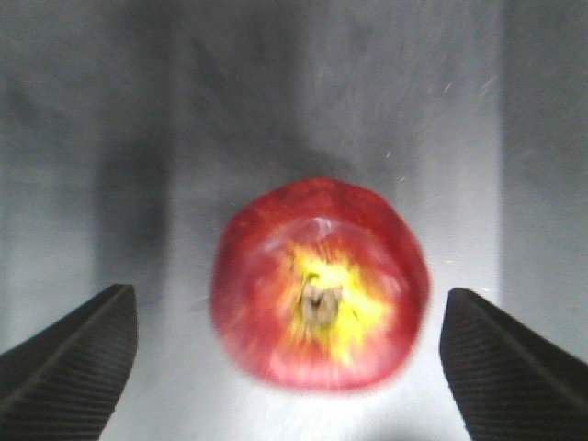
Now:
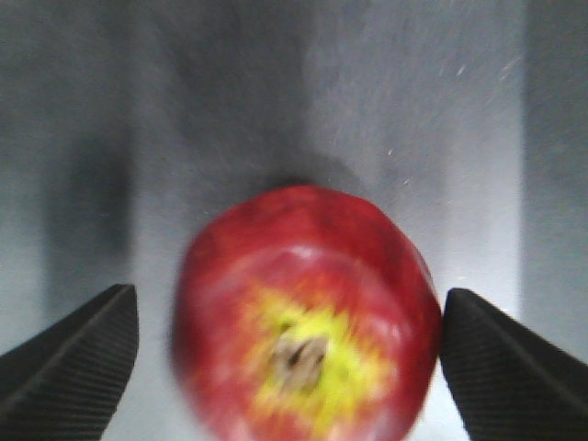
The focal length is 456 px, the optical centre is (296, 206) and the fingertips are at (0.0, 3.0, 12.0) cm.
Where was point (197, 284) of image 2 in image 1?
[240, 246]
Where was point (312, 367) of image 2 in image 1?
[331, 307]
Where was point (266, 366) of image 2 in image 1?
[295, 306]
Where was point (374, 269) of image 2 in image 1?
[380, 237]
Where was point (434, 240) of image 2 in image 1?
[425, 229]
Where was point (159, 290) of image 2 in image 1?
[192, 270]
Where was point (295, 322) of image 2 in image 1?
[318, 274]
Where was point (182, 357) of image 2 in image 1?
[222, 306]
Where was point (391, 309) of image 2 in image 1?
[393, 267]
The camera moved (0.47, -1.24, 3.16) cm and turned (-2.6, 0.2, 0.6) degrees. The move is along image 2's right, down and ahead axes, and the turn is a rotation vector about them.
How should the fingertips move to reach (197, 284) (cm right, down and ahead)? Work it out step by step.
In image 1: (240, 246)
Lens distortion: small
Without the rotation = (240, 246) rotated by (2.6, -0.2, -0.6) degrees = (239, 226)
Shift in y = 226 - 284 = -58 px
Pixels from centre = 226 - 206 = 20 px
Depth = (focal length * move down - pixels from centre * move ahead) / shift = (456 * (-1.24) - 20 * 3.16) / (-58) = (-565.44 - 63.2) / (-58) = -628.64 / (-58) = 10.8 cm
Right of the camera = (x - centre x) * depth / focal length = (197 - 296) * 10.8 / 456 = -2.3 cm
Down from the camera = (y - centre y) * depth / focal length = (284 - 206) * 10.8 / 456 = 1.8 cm
From the fingertips = (right, down, depth) - fingertips = (-2.3, 1.8, 10.8) - (0.0, 3.0, 12.0) = (-2.3, -1.2, -1.2) cm
Would closing now pinch that exact spot? maybe
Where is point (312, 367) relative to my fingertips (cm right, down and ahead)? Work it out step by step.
In image 1: (331, 307)
Lens distortion: small
Without the rotation = (331, 307) rotated by (2.6, -0.2, -0.6) degrees = (330, 285)
Shift in y = 285 - 367 = -82 px
Pixels from centre = 285 - 206 = 79 px
Depth = (focal length * move down - pixels from centre * move ahead) / shift = (456 * (-1.24) - 79 * 3.16) / (-82) = (-565.44 - 249.64) / (-82) = -815.08 / (-82) = 9.9 cm
Right of the camera = (x - centre x) * depth / focal length = (312 - 296) * 9.9 / 456 = 0.3 cm
Down from the camera = (y - centre y) * depth / focal length = (367 - 206) * 9.9 / 456 = 3.5 cm
From the fingertips = (right, down, depth) - fingertips = (0.3, 3.5, 9.9) - (0.0, 3.0, 12.0) = (0.3, 0.5, -2.1) cm
Would closing now pinch that exact spot? yes
